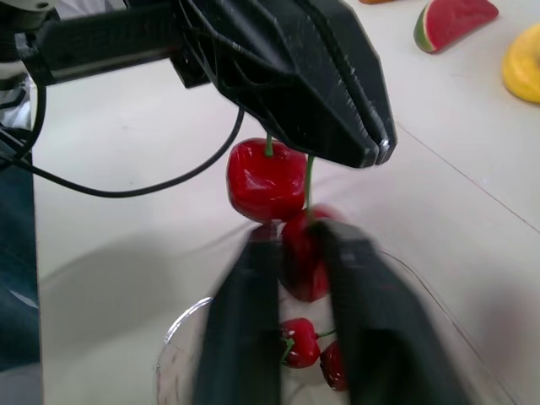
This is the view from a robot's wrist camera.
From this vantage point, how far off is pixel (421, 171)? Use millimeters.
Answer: That's 311 mm.
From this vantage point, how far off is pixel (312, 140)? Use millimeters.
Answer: That's 65 mm.
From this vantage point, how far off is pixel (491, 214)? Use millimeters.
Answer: That's 271 mm.
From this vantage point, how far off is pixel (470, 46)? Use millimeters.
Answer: That's 428 mm.
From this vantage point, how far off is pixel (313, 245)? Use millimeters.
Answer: That's 95 mm.
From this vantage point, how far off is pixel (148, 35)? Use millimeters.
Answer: That's 98 mm.
